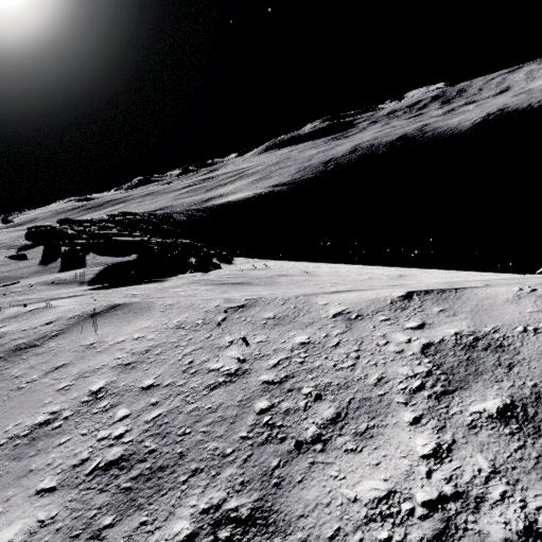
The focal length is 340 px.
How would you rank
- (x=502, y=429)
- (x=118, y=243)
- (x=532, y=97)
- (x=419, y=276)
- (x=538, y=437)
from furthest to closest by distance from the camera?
(x=532, y=97)
(x=118, y=243)
(x=419, y=276)
(x=502, y=429)
(x=538, y=437)

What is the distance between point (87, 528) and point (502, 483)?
4.39ft

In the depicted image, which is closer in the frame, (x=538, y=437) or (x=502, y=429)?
(x=538, y=437)

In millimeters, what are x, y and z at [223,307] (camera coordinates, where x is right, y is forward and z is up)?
(-377, 2850, -289)

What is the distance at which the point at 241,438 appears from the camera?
1.46m

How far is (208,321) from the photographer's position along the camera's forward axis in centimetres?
264

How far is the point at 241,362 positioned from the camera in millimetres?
2003

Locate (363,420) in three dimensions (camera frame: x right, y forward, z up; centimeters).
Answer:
(37, 137, -59)

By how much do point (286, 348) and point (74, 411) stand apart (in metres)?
1.18

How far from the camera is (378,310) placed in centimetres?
216

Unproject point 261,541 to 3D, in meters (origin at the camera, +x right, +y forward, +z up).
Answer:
(-0.02, 1.04, -0.77)

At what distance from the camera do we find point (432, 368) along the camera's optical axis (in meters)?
1.54

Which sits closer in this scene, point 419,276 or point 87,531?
point 87,531

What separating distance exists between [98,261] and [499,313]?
465 inches

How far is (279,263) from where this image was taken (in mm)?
9299

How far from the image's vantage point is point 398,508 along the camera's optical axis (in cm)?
101

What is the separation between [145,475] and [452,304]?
70.0 inches

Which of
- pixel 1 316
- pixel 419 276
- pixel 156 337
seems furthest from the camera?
pixel 419 276

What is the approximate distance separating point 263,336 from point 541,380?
1.44 m

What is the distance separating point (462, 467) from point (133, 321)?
2.64 metres

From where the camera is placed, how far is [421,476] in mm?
1077

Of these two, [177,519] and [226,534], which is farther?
[177,519]

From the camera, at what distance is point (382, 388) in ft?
4.94
